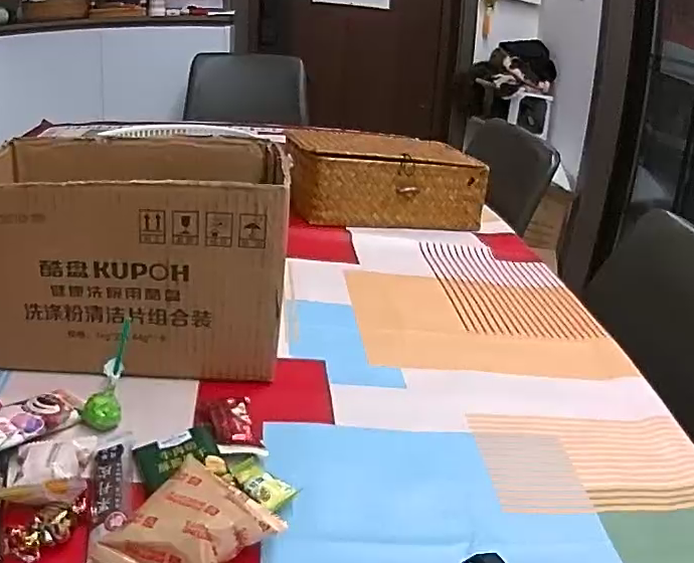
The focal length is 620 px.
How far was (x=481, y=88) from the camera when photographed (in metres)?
2.471

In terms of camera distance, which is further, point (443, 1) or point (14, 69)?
point (443, 1)

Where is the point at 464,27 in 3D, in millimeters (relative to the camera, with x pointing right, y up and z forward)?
(535, 1065, 2440)

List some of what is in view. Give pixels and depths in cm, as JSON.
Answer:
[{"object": "open cardboard box", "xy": [117, 271], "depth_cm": 39.0}, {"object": "tan packet", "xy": [176, 535], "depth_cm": 25.9}, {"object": "patchwork tablecloth", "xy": [386, 487], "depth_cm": 36.6}, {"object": "dark door", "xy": [424, 49], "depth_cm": 262.7}, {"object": "lidded wicker basket", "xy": [386, 178], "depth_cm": 78.4}]

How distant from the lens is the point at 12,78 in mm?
1983

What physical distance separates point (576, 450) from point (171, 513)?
11.88 inches

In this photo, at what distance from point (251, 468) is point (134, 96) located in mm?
2052

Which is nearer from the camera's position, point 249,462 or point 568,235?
point 249,462

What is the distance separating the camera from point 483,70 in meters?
2.429

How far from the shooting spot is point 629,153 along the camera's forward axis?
6.464 ft

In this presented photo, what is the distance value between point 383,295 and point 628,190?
173.2 cm

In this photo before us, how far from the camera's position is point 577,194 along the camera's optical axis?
213.9cm

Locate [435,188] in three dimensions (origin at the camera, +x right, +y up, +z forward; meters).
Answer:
(0.118, 0.123, 0.810)

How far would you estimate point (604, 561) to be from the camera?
33.0 centimetres

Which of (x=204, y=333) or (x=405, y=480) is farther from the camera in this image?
(x=204, y=333)

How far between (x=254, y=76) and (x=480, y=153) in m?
0.998

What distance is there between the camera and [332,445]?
0.395 m

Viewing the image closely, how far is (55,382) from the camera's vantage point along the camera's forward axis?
41.1 cm
